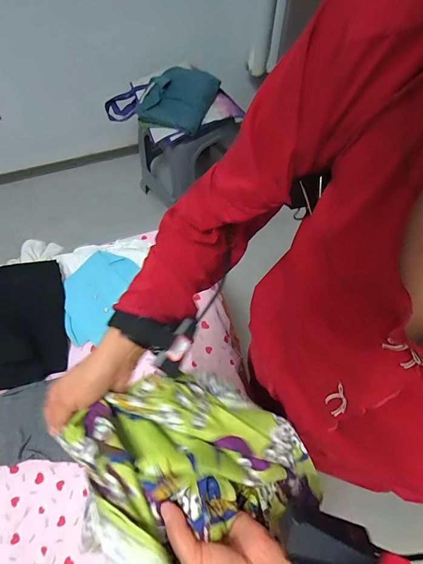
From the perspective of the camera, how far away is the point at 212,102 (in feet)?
4.015

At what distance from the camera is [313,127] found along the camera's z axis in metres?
0.244

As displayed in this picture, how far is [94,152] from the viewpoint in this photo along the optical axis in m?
1.777

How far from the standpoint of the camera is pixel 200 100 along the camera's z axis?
121.2 centimetres

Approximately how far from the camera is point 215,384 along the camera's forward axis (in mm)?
441

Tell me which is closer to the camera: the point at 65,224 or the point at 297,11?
the point at 297,11

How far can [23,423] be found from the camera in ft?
2.547

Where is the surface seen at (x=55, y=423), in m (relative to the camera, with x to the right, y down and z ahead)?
(-0.169, 0.153, 0.368)

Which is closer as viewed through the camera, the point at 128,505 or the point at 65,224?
the point at 128,505

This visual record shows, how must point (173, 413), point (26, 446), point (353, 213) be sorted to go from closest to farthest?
point (353, 213)
point (173, 413)
point (26, 446)

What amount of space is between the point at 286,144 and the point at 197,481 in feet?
1.014

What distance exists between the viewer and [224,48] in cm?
128.6

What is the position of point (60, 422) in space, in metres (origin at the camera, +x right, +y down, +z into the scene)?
(-0.162, 0.151, 0.365)

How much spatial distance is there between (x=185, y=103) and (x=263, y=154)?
104.8 cm

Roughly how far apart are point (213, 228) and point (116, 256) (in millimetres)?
604

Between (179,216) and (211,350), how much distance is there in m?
0.522

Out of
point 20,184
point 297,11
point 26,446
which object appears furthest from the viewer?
point 20,184

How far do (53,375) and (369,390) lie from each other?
0.792 meters

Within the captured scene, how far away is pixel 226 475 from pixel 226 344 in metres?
0.530

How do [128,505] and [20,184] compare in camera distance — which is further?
[20,184]

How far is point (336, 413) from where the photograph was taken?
0.920 ft

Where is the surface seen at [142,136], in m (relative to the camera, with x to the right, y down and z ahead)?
(-0.277, -0.587, 1.368)

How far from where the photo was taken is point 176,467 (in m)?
0.323
